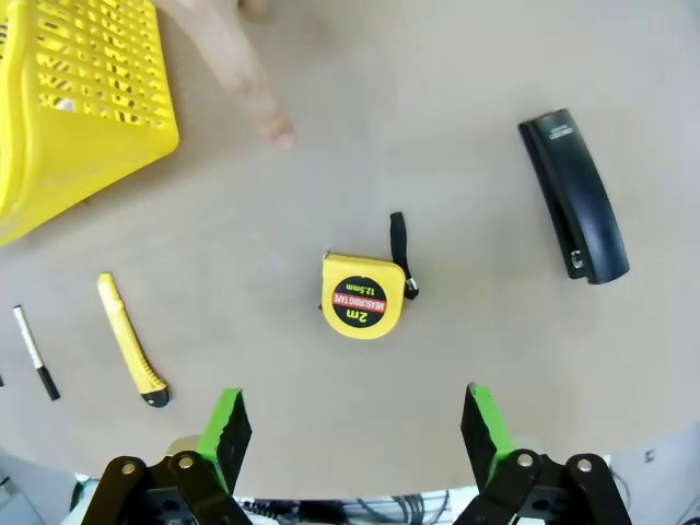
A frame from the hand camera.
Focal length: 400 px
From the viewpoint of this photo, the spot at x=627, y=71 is 20.2 cm away.
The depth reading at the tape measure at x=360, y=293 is 26.6 cm.
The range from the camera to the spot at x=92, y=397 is 43.5 cm.
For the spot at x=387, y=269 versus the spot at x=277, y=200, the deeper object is the spot at x=277, y=200.
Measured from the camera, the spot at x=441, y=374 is 31.0 cm away.
